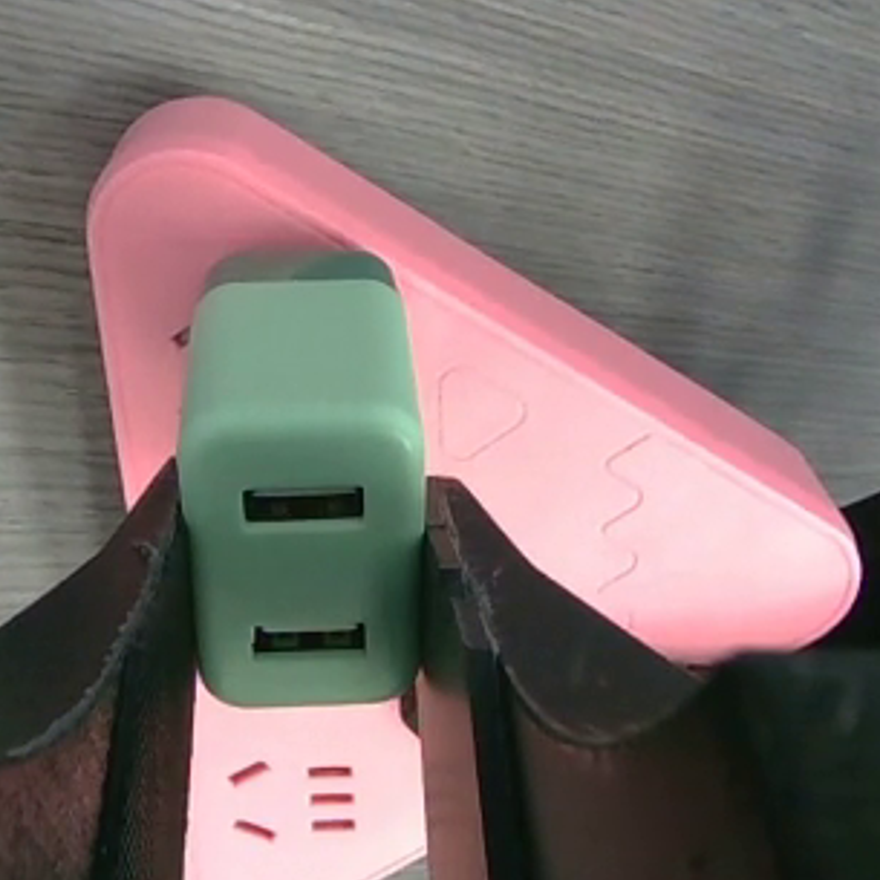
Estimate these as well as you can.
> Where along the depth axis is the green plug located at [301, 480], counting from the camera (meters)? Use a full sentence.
The green plug located at [301, 480] appears at a camera distance of 0.115 m.
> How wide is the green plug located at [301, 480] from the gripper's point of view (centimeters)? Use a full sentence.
Side to side, the width of the green plug located at [301, 480] is about 2.5 cm.
